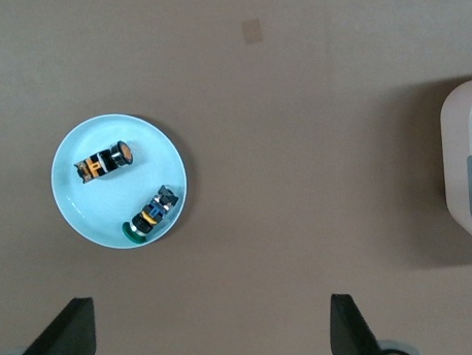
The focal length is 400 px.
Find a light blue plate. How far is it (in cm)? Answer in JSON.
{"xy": [96, 206], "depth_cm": 55.9}
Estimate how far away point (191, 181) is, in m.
0.55
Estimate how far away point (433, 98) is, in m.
0.52
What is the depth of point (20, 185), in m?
0.56
